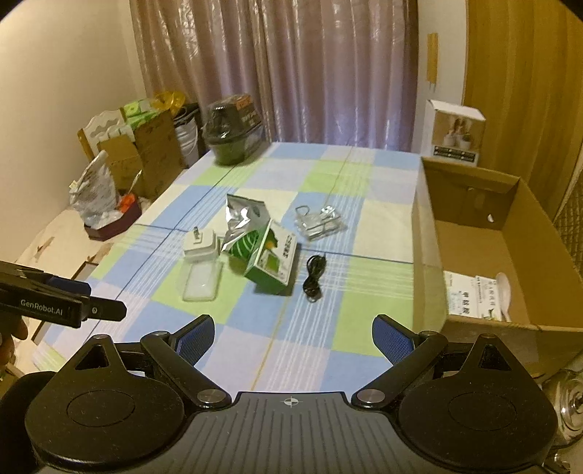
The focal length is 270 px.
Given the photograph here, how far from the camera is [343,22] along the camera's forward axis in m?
1.08

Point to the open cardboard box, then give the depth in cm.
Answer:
(510,233), 40.2 cm

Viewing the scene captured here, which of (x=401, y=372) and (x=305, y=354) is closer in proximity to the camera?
(x=401, y=372)

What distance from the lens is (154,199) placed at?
128.9cm

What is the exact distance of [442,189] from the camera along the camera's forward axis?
0.44m

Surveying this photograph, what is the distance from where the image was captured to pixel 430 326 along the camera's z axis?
0.24m

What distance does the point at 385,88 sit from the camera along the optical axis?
1279mm

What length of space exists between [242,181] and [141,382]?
64.9 cm

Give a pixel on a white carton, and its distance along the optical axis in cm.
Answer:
(470, 295), 32.1 cm

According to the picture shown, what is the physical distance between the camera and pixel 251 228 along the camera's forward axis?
44.4 cm

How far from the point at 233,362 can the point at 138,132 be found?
1226 millimetres

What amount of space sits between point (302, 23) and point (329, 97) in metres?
0.50

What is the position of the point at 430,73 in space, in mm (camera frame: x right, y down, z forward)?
(561, -719, 812)

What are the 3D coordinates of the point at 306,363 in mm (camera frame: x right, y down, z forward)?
(19, 135, 313)

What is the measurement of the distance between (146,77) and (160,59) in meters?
0.18

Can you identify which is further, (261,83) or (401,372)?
(261,83)

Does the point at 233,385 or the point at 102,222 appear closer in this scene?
the point at 233,385

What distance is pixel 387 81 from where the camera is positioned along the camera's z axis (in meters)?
1.25

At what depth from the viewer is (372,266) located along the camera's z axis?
1.387ft
